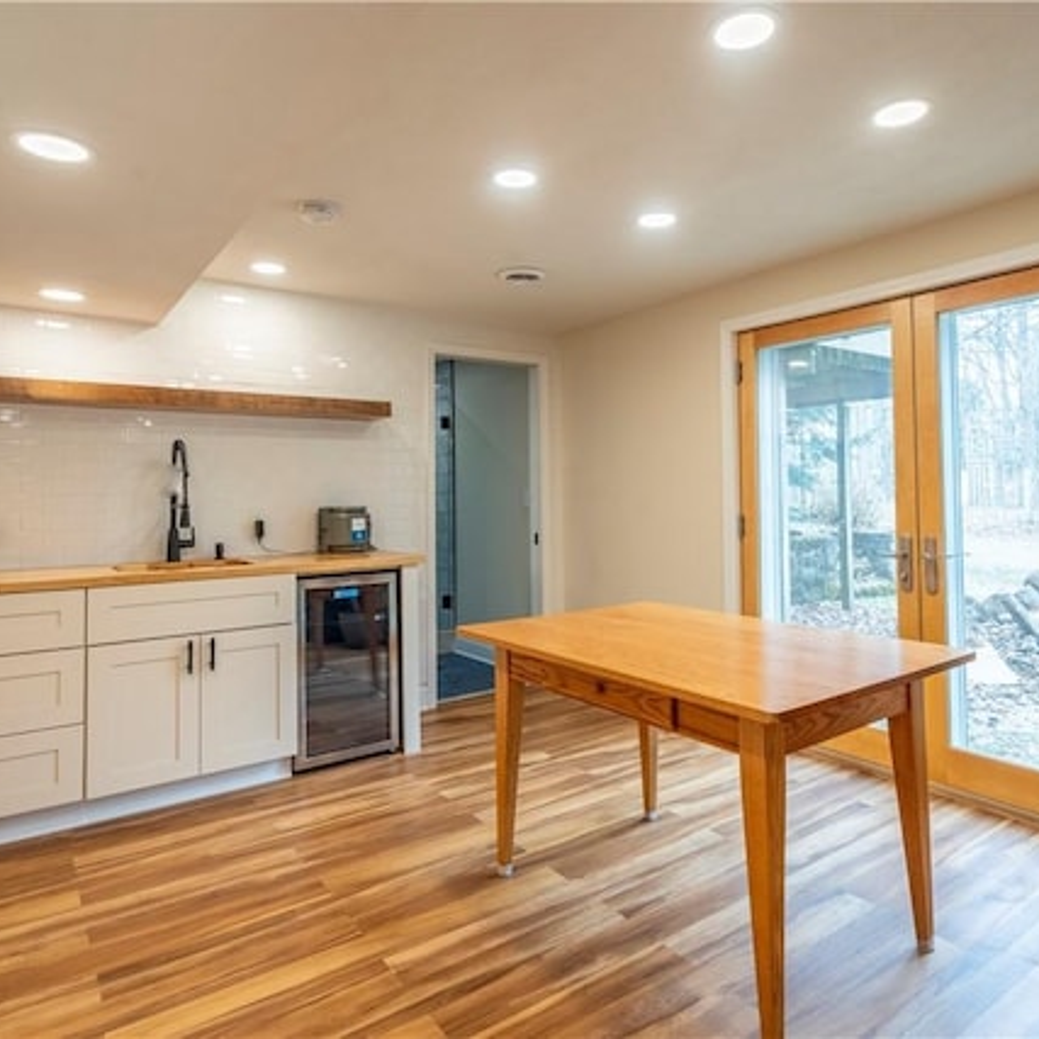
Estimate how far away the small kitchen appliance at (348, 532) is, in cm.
385.7
